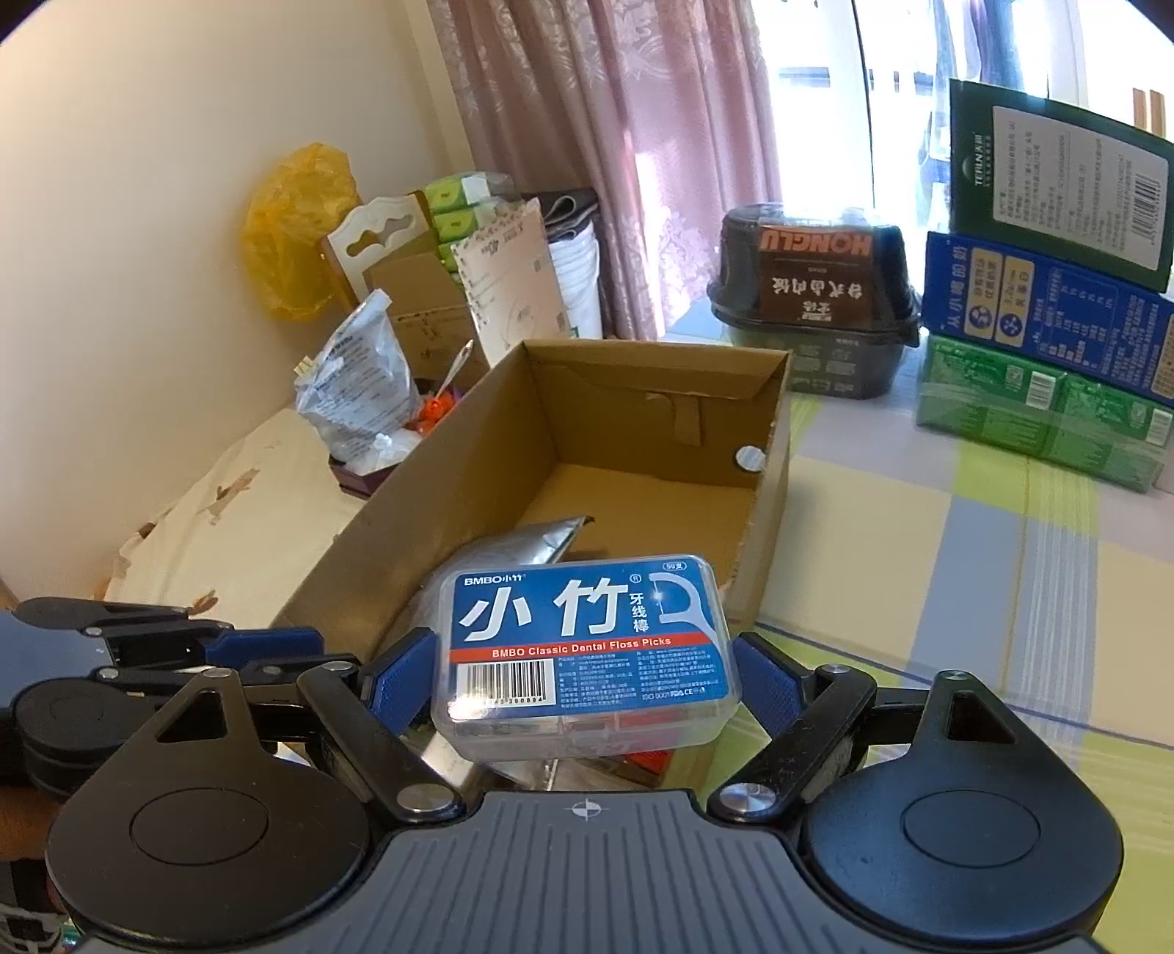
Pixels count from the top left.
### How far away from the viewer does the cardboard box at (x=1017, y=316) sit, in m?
0.314 metres

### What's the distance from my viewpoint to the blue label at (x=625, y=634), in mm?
126 millimetres

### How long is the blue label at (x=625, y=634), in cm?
6.3 centimetres

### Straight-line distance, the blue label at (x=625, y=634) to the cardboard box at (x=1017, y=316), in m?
0.424 metres

